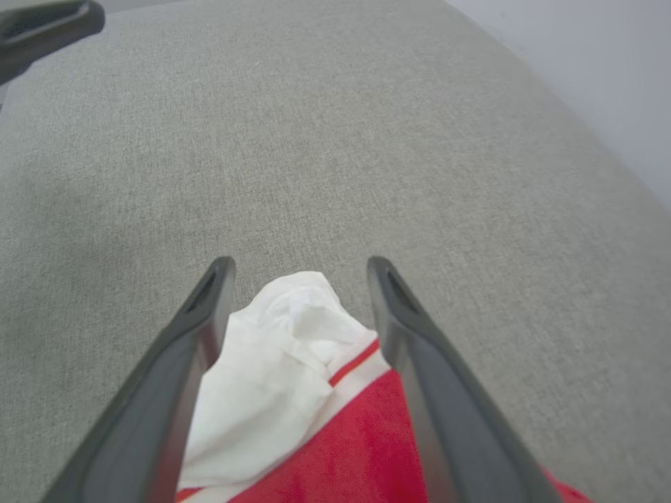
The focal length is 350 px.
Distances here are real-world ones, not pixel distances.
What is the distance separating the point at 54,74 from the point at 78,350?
0.280 m

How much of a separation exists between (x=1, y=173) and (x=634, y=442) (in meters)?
0.417

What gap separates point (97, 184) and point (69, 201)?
2.1 centimetres

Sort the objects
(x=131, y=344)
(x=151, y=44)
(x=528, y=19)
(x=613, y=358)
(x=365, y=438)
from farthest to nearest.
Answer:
(x=528, y=19), (x=151, y=44), (x=613, y=358), (x=131, y=344), (x=365, y=438)

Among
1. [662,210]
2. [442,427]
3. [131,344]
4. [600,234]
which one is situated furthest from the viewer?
[662,210]

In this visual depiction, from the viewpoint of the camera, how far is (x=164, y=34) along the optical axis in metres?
0.319

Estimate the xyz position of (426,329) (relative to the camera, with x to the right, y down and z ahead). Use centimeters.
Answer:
(2.1, 1.8, 8.3)

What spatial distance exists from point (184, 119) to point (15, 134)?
0.472 feet

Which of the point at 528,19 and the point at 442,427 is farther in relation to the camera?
the point at 528,19

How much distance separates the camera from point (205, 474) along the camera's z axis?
0.122 meters

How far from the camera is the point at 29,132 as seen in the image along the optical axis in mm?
244

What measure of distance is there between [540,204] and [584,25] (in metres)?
0.389

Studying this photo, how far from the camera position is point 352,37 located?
0.339 m

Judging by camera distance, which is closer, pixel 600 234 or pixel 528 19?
pixel 600 234

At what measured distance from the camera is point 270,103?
265mm

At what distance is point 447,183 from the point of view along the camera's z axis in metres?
0.239

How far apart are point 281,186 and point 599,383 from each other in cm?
20.1

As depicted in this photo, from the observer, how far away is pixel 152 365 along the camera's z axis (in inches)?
2.61

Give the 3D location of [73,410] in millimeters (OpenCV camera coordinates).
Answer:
(-124, 76, 148)

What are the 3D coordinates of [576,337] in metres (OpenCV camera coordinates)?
(0.126, 0.045, 0.191)

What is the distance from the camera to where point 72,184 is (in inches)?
8.50

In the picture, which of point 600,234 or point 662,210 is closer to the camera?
point 600,234

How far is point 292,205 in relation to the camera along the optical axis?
0.213 metres
